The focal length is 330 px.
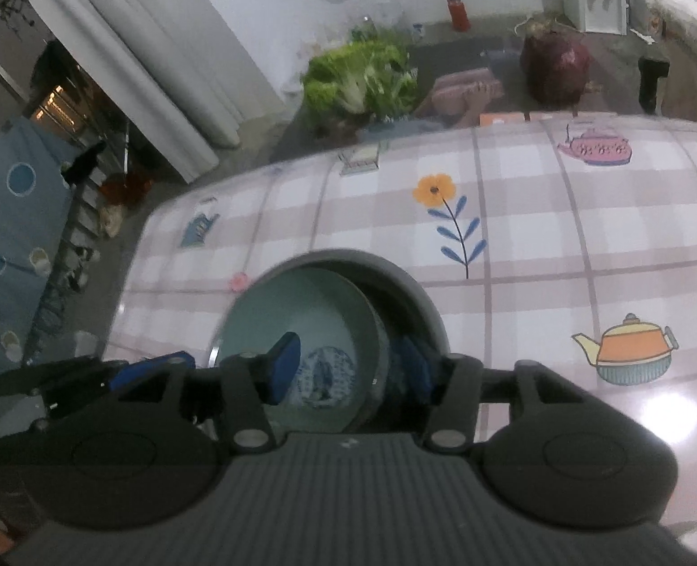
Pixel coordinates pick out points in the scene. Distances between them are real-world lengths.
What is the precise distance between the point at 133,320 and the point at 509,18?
74.92 inches

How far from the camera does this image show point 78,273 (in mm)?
1645

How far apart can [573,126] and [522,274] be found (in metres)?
0.174

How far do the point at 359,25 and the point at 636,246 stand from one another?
1735 millimetres

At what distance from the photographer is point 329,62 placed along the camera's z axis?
0.391 metres

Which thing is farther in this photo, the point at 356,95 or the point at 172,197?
the point at 172,197

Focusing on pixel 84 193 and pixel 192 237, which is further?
pixel 84 193

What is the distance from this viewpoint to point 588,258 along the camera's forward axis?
18.8 centimetres

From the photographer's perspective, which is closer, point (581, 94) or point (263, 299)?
point (263, 299)

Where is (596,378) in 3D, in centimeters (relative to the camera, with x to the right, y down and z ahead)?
(15.0, 6.1, 15.6)

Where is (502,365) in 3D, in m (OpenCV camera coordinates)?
(0.094, 0.052, 0.187)

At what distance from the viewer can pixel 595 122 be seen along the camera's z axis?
0.233 meters

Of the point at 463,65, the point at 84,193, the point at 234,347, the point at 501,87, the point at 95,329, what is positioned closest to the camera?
the point at 234,347

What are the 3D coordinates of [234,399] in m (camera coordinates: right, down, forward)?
(-0.026, 0.027, 0.071)

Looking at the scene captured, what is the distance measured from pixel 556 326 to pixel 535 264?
4.6 centimetres

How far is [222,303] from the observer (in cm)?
31.0

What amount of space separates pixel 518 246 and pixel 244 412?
0.214m

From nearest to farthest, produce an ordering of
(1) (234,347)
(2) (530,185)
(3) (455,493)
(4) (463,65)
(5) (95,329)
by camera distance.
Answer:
(3) (455,493) < (1) (234,347) < (2) (530,185) < (4) (463,65) < (5) (95,329)

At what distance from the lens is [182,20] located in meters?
0.979

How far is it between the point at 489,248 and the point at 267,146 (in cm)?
132.6

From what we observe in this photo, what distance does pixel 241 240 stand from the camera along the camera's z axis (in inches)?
13.35

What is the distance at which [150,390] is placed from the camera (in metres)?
0.075

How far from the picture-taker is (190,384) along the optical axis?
3.14 inches
